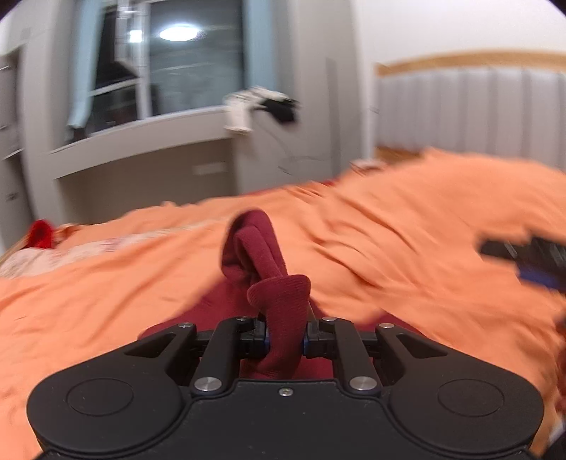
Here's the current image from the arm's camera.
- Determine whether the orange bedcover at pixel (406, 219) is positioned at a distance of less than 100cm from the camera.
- yes
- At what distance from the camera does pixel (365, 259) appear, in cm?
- around 42.7cm
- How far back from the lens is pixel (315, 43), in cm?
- around 156.9cm
